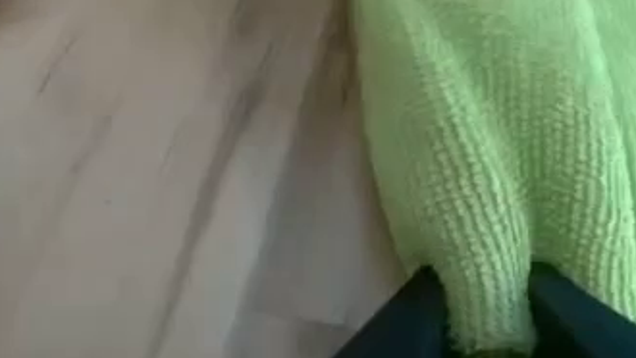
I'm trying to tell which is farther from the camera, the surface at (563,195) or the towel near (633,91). The towel near (633,91) is the more distant one.
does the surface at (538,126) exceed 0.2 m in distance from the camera Nope
